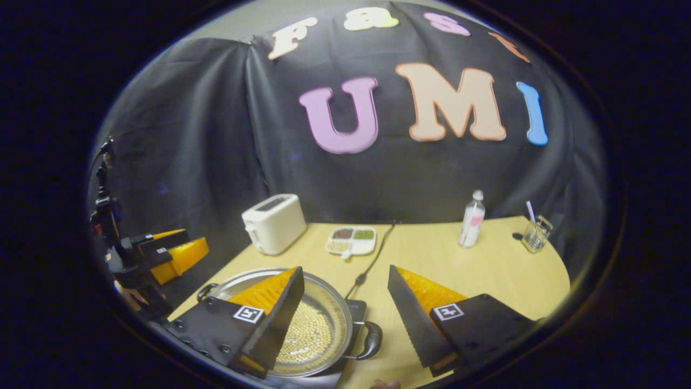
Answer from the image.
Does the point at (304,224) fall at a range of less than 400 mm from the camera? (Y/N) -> N
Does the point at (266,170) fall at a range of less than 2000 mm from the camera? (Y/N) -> Y
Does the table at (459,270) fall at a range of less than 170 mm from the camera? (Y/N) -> N
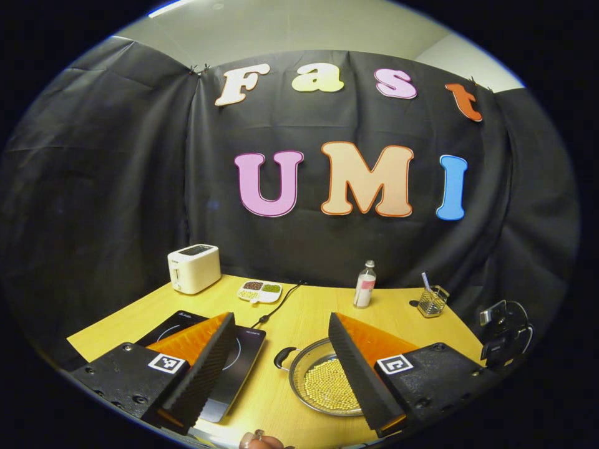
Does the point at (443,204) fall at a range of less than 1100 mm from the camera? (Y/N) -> Y
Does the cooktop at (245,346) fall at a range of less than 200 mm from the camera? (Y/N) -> N
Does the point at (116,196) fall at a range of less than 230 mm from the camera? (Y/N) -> N
